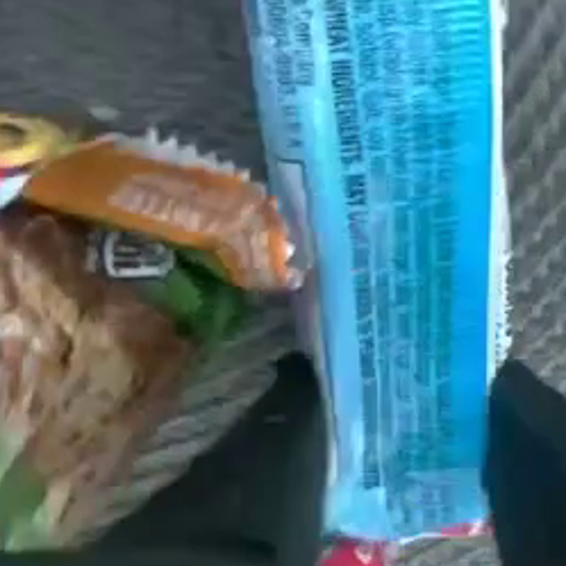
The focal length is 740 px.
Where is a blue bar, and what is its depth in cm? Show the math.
Position in the image: (385, 139)
Endpoints: (283, 205), (505, 205)
Size in the image = 505 - 283 = 222 px
Real size ≈ 2.7 cm
Distance = focal length · real size / size in the image = 740 · 2.7 / 222 = 9.0 cm
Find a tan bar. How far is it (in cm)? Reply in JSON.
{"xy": [89, 323], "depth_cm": 9.5}
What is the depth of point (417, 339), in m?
0.10
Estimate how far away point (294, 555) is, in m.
0.07
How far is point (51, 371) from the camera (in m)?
0.10
